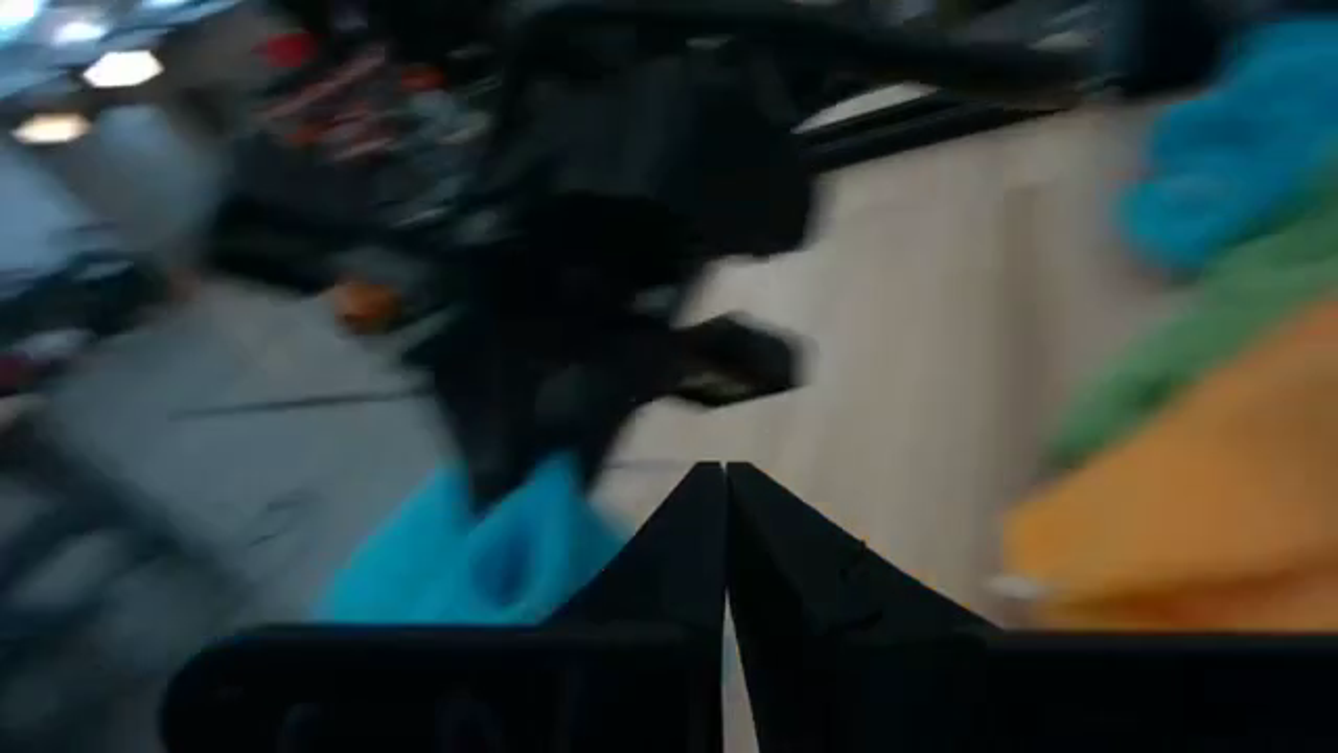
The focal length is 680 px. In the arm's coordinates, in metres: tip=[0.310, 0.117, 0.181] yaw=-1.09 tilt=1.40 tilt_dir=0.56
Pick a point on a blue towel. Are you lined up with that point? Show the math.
Blue towel: pixel (471, 565)
Spot straight below the gripper: below the image
Offset right in the image ≈ -0.078 m
Offset up in the image ≈ 0.037 m
Image right, in the arm's axes = (cos(yaw), sin(yaw)) = (cos(-1.09), sin(-1.09)) = (0.462, -0.887)
Image up, in the arm's axes = (-sin(yaw), cos(yaw)) = (0.887, 0.462)
Move = offset right * image right + offset up * image up = -0.078 * (0.462, -0.887) + 0.037 * (0.887, 0.462) = (-0.003, 0.086) m
Target = tip + move = (0.310, 0.117) + (-0.003, 0.086) = (0.307, 0.203) m
Distance to move = sqrt((-0.003)^2 + 0.086^2) = 0.086 m
Lined up (within 0.02 m)? 0.086 >= 0.02, so no
